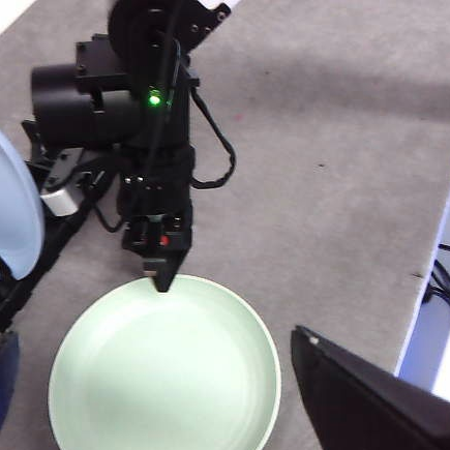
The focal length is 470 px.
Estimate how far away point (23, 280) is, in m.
0.509
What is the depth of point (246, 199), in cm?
52.0
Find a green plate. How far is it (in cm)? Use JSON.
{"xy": [165, 383], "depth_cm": 41.6}
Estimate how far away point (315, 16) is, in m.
0.673
